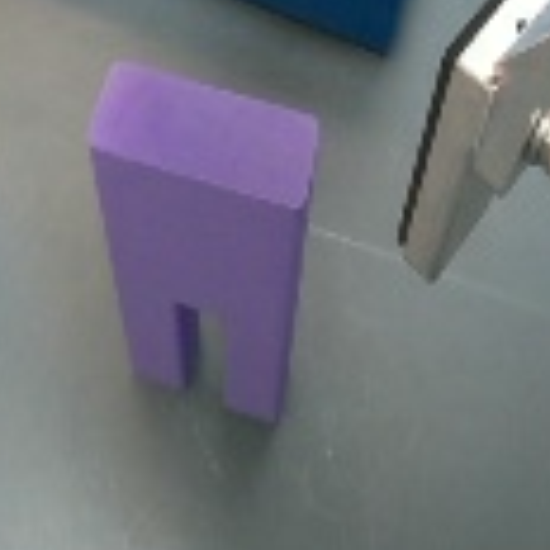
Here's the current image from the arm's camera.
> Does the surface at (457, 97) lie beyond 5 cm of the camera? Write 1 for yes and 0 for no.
1
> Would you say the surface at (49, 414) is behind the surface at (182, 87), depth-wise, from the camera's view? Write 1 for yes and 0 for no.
1
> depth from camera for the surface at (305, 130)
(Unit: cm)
around 17.3 cm
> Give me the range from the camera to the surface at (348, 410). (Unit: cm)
around 25.5 cm
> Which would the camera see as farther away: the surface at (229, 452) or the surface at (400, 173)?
the surface at (400, 173)
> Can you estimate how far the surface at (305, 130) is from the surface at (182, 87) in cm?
around 3.1 cm
